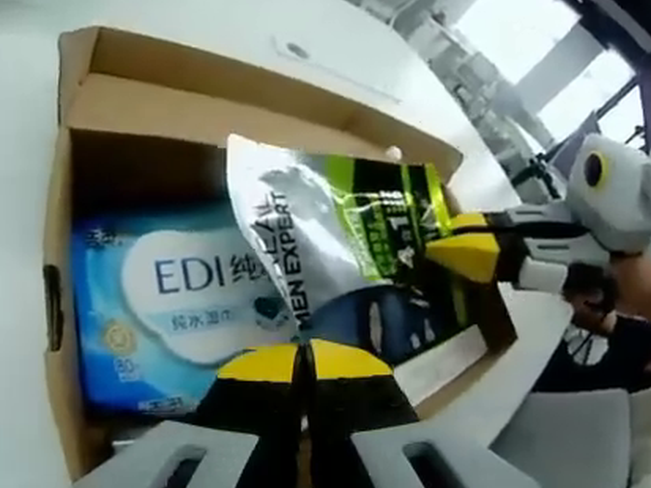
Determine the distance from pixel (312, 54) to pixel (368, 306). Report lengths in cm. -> 48.0cm
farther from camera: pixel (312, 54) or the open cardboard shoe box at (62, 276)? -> pixel (312, 54)
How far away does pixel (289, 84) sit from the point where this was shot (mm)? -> 305mm
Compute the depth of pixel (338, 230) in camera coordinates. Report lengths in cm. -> 16.6cm
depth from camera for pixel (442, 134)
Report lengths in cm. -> 67.0cm
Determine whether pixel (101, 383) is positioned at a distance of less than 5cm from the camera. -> no
